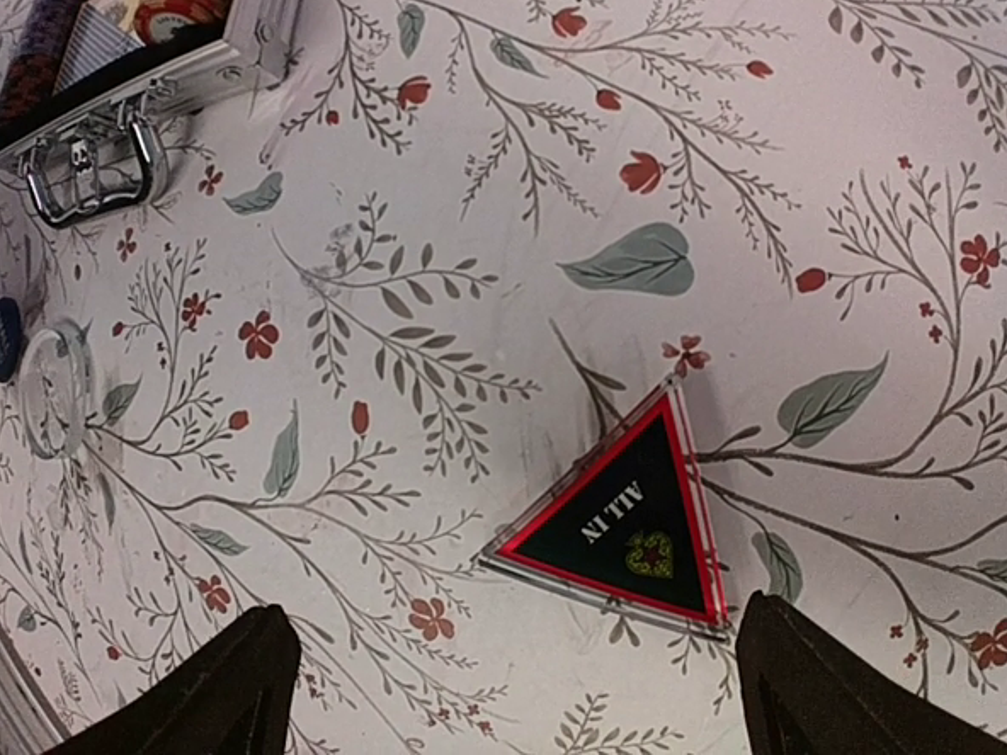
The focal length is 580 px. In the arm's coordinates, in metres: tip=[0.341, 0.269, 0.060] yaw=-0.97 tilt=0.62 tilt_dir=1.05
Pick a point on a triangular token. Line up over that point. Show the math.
Triangular token: at (623, 533)
Going straight down, the gripper lands at: (570, 569)
Error right in the image ≈ 0.013 m
Error up in the image ≈ 0.010 m
Image right, in the arm's axes = (cos(yaw), sin(yaw)) = (cos(-0.97), sin(-0.97)) = (0.565, -0.825)
Image up, in the arm's axes = (-sin(yaw), cos(yaw)) = (0.825, 0.565)
Move = error right × image right + error up × image up = 0.013 × (0.565, -0.825) + 0.010 × (0.825, 0.565) = (0.016, -0.005) m
Goal = tip + move = (0.341, 0.269) + (0.016, -0.005) = (0.357, 0.264) m
Distance to move = √(0.016² + (-0.005)²) = 0.017 m
Lined up already (within 0.02 m)? 0.017 < 0.02, so yes
